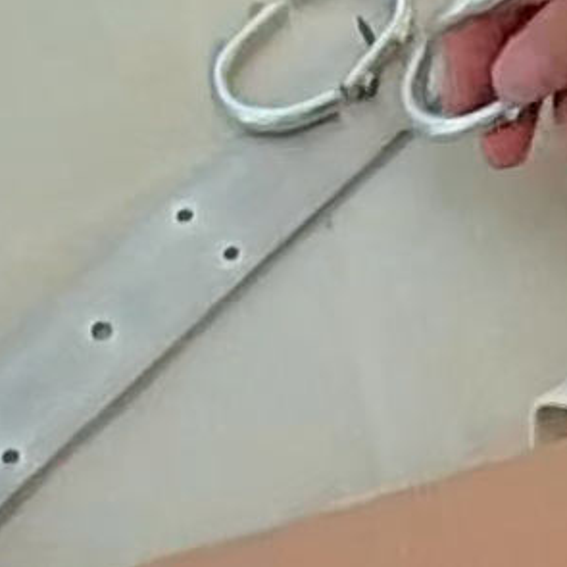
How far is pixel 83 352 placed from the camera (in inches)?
12.91

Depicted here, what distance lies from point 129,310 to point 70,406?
29 mm

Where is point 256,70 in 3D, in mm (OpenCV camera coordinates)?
(-7, -61, 383)

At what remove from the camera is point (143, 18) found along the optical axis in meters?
0.430

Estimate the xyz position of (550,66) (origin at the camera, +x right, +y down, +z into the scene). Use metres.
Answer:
(0.064, -0.052, 0.312)

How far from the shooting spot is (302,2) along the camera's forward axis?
1.249 ft

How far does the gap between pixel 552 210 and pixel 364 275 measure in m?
0.054

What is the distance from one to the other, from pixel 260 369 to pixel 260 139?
0.219 feet

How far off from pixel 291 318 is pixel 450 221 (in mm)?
50

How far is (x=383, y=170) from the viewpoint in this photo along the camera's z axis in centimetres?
34.7

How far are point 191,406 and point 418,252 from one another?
72 millimetres

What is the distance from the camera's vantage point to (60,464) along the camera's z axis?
1.038 ft

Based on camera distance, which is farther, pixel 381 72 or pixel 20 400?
pixel 381 72

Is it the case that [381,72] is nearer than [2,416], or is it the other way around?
[2,416]

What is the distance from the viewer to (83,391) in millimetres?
323

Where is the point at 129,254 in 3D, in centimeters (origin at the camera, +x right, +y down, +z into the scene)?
(-3.9, -0.7, 33.9)

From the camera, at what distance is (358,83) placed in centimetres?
35.8

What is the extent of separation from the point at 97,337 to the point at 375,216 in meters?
0.079

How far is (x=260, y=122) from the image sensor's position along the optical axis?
354 mm

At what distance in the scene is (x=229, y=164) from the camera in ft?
1.162
